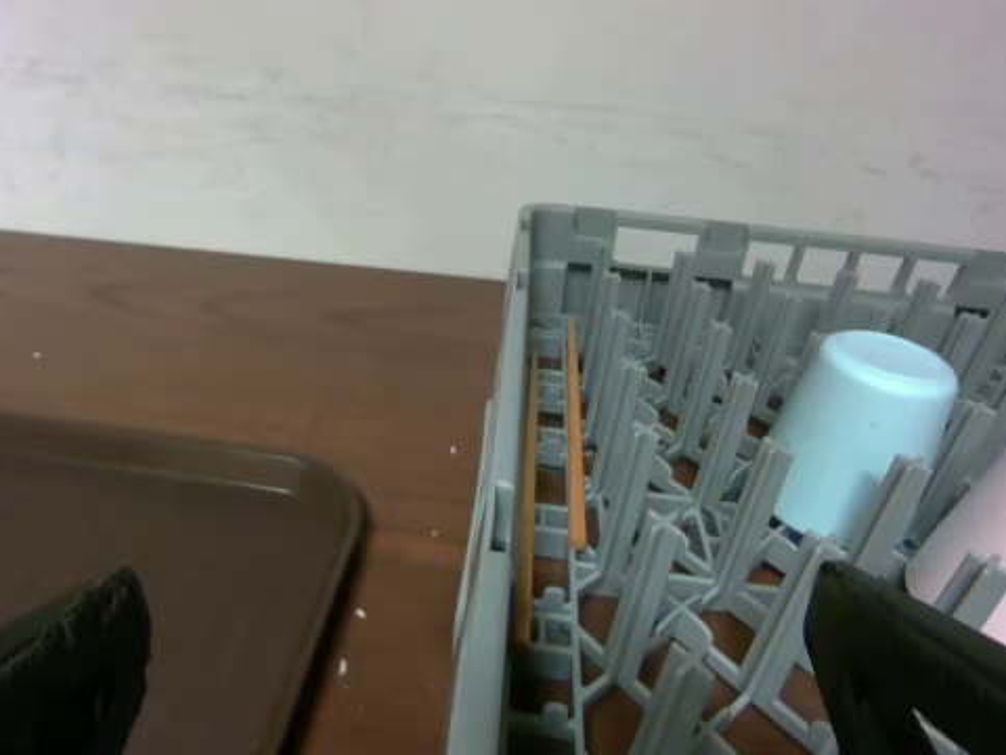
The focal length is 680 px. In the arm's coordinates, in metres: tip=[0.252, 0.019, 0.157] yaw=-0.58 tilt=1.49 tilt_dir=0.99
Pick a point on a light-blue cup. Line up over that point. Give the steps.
Light-blue cup: at (866, 412)
Where the gripper would land: below the image
Gap right in the image: about 0.176 m
Gap up in the image: about 0.181 m
Image right, in the arm's axes = (cos(yaw), sin(yaw)) = (cos(-0.58), sin(-0.58)) = (0.836, -0.548)
Image up, in the arm's axes = (-sin(yaw), cos(yaw)) = (0.548, 0.836)
Move = gap right * image right + gap up * image up = 0.176 * (0.836, -0.548) + 0.181 * (0.548, 0.836) = (0.246, 0.055) m
Goal = tip + move = (0.252, 0.019) + (0.246, 0.055) = (0.498, 0.074) m
Distance to move = sqrt(0.246^2 + 0.055^2) = 0.252 m
Lined up before the move (within 0.02 m)? 0.252 >= 0.02, so no
